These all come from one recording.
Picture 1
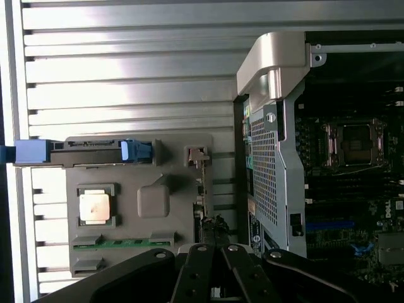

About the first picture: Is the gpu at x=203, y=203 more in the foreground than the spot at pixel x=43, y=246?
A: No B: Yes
B
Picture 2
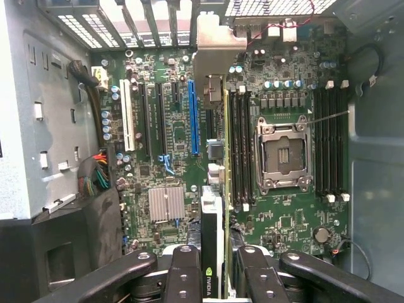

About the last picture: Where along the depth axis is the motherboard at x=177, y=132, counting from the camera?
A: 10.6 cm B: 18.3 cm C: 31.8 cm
C
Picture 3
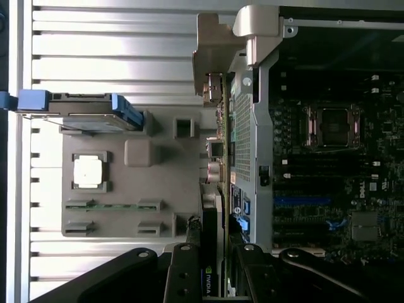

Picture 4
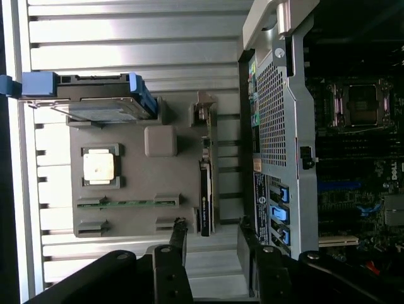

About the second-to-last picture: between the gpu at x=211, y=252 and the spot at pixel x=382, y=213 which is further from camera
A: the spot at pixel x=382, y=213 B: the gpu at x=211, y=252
A
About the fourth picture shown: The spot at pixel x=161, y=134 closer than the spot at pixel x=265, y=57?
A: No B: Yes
B
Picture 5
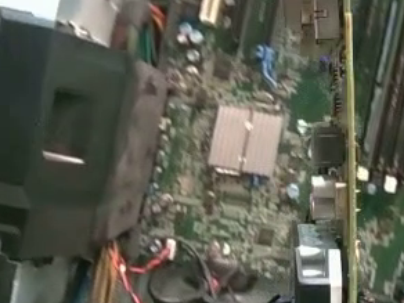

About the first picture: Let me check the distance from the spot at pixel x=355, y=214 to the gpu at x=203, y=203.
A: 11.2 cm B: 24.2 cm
B
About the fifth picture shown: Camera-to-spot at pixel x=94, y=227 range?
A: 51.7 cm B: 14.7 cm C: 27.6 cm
C
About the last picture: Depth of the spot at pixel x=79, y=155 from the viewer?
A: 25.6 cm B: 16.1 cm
A
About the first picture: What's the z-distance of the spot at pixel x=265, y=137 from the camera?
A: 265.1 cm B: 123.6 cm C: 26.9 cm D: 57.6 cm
C
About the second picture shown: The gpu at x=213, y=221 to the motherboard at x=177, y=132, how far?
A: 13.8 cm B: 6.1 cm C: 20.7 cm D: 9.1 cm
C
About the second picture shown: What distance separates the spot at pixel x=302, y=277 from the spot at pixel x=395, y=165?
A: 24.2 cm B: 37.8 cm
A
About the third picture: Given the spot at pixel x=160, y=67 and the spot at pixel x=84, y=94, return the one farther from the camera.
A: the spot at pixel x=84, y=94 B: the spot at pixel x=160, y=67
B
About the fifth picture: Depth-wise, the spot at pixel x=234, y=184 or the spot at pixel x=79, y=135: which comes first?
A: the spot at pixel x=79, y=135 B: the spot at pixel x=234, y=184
A
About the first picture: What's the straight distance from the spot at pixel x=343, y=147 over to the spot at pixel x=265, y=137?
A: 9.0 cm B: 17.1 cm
B
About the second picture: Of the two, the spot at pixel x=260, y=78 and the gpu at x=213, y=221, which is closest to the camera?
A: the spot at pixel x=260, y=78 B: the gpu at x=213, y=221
B
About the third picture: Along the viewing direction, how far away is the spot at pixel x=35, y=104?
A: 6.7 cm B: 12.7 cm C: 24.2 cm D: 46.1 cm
C
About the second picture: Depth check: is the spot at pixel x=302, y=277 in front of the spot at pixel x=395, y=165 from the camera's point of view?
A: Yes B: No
A
